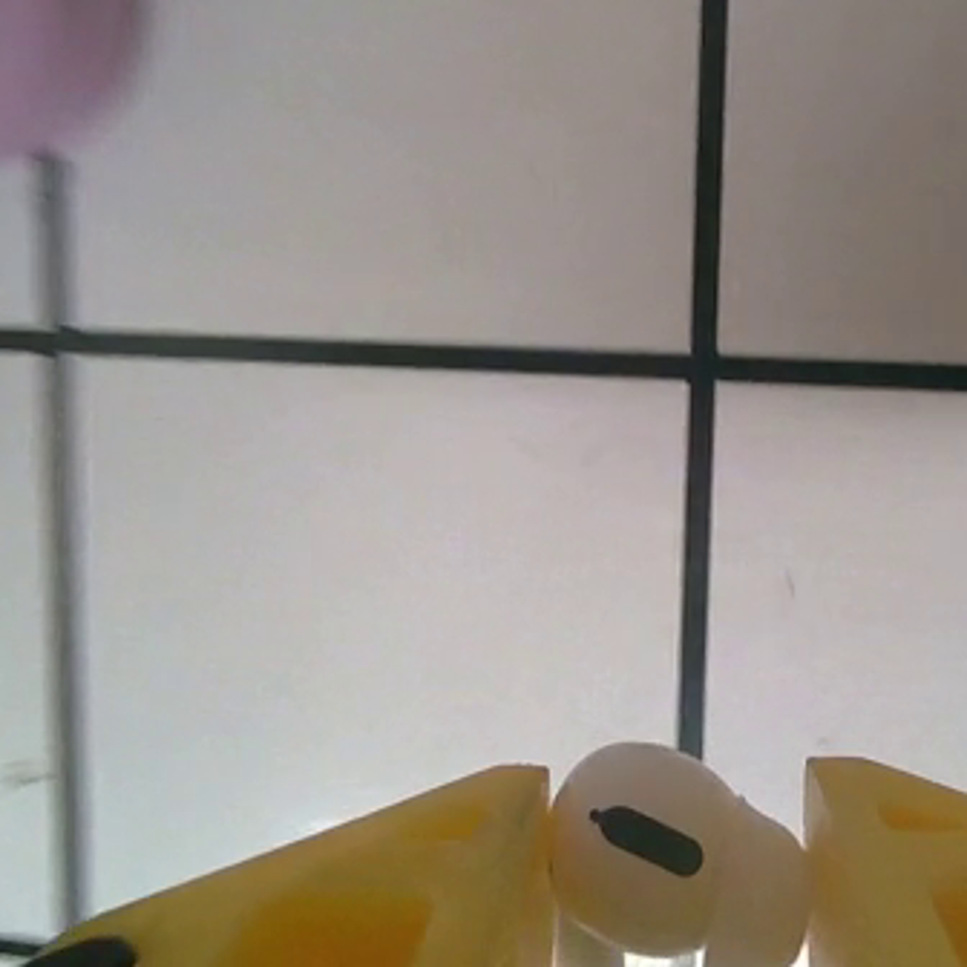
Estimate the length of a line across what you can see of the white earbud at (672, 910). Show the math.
Actual size: about 1.8 cm
Opposite edges: (559, 910), (807, 910)
Apparent size = 807 - 559 = 248 px
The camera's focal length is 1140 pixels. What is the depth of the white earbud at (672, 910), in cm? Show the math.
Distance = focal length * actual size / apparent size = 1140 * 1.8 / 248 = 8.3 cm
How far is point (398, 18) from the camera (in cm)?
16.0
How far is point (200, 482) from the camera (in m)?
0.172
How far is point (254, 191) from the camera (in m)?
0.166
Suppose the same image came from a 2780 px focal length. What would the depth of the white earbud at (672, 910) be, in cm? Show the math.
Distance = focal length * actual size / apparent size = 2780 * 1.8 / 248 = 20.2 cm
